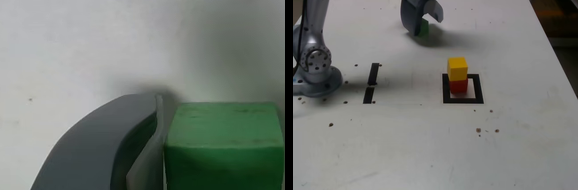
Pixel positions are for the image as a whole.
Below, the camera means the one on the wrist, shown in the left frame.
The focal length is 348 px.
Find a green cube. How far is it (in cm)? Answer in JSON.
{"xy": [224, 166], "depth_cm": 11.2}
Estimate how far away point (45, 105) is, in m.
0.16
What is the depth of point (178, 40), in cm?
13.5
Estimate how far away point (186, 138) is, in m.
0.12
